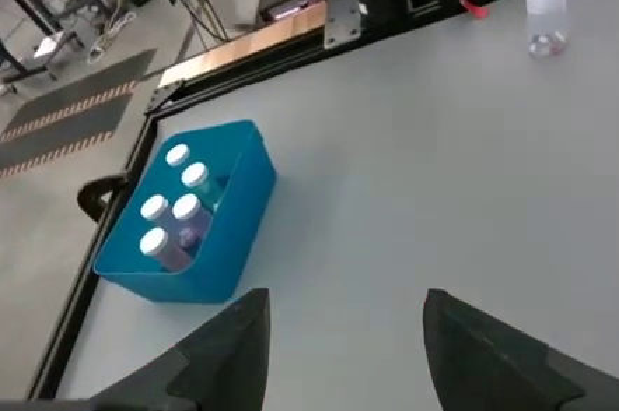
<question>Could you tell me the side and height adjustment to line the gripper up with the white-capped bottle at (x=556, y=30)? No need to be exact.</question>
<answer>22 centimeters to the right / 9 centimeters up</answer>
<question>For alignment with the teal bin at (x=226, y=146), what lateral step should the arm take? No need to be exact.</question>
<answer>10 centimeters to the left</answer>
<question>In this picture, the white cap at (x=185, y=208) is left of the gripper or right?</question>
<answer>Left</answer>
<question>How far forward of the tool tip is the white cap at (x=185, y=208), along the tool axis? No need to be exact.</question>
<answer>32 centimeters</answer>
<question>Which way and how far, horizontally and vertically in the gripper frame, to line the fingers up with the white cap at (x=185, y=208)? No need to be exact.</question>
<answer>13 centimeters to the left / 7 centimeters down</answer>
